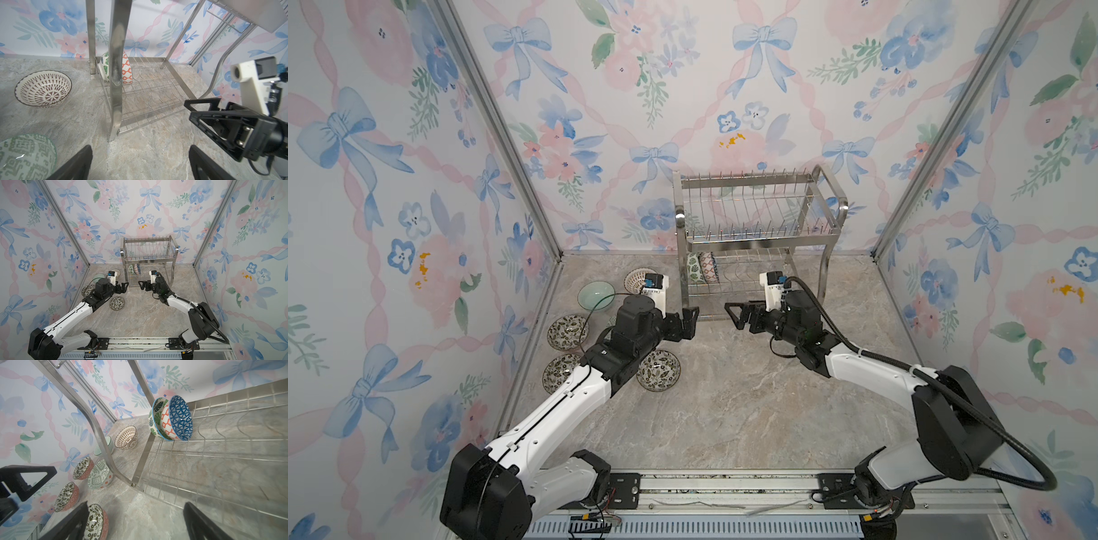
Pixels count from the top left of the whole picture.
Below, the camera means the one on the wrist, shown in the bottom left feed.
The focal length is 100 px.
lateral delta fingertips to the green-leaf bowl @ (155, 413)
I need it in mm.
58 to the right
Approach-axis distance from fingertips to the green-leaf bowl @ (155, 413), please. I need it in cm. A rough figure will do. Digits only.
23
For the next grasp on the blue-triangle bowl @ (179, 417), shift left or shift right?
right
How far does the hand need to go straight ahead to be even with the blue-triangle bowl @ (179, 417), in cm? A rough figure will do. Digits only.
27
